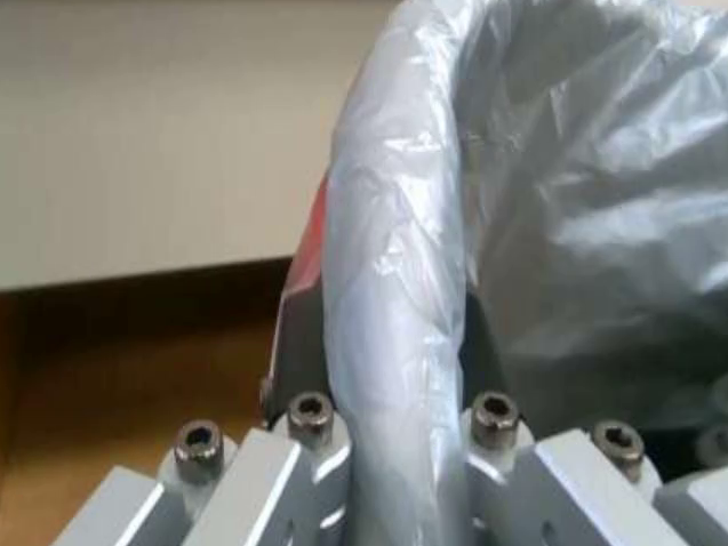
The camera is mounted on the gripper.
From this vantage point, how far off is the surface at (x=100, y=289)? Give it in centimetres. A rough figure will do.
About 64 centimetres
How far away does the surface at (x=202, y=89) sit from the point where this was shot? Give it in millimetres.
About 305 millimetres
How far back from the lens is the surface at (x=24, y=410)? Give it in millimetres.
About 519 millimetres
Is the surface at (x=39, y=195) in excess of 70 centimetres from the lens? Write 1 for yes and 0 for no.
0
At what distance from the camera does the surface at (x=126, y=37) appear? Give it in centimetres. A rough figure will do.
About 28 centimetres
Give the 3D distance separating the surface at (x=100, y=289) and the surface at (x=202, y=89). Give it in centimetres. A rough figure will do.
About 42 centimetres
